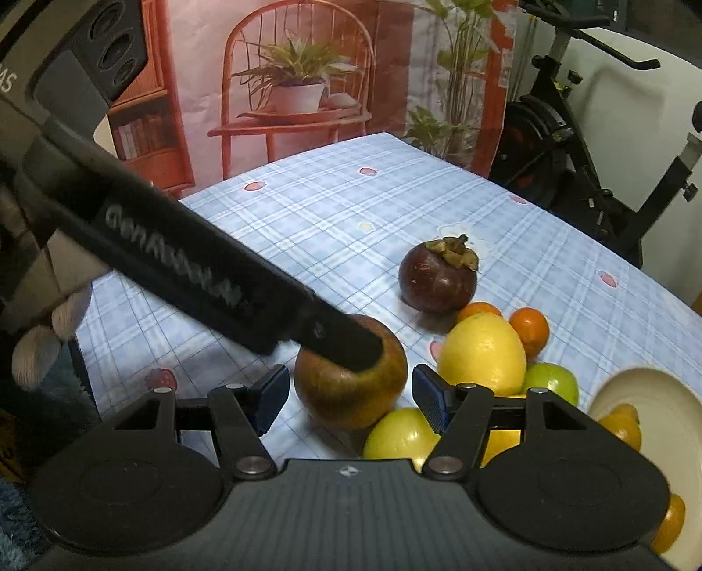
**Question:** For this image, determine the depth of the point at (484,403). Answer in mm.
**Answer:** 82 millimetres, roughly.

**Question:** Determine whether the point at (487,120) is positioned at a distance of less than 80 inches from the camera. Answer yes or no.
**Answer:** yes

